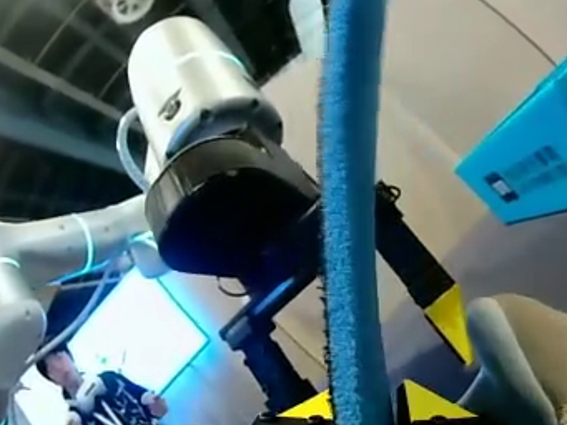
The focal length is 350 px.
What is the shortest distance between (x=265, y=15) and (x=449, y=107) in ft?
15.642

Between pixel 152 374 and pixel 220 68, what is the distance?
202.5 cm

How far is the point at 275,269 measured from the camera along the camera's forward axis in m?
0.193

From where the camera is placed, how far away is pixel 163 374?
1.822 metres

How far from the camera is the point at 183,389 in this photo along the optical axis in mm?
1809

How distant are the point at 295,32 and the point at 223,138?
20.848 ft

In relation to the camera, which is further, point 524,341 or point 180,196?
point 180,196

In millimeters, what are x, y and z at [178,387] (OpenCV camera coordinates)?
(-671, 974, 1811)

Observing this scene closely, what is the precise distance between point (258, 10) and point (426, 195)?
500.8 cm

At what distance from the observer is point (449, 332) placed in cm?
13.9

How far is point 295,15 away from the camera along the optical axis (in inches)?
211.46

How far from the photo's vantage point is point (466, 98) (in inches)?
63.06

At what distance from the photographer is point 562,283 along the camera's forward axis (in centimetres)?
23.7

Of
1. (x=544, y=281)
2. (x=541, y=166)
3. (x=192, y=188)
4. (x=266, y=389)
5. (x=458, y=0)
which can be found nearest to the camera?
(x=192, y=188)

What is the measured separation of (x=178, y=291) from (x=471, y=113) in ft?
6.327

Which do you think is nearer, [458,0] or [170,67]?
[170,67]

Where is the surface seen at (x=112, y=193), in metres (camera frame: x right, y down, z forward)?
(-3.065, -0.406, 5.679)

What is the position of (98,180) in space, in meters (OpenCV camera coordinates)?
(-3.264, -0.632, 5.502)

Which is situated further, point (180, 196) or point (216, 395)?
point (216, 395)

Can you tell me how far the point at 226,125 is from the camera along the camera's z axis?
0.745 feet

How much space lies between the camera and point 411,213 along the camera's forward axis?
1.578m

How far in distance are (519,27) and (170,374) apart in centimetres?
275.9

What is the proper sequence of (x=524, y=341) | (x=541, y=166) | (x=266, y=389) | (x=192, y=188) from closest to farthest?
1. (x=524, y=341)
2. (x=192, y=188)
3. (x=266, y=389)
4. (x=541, y=166)
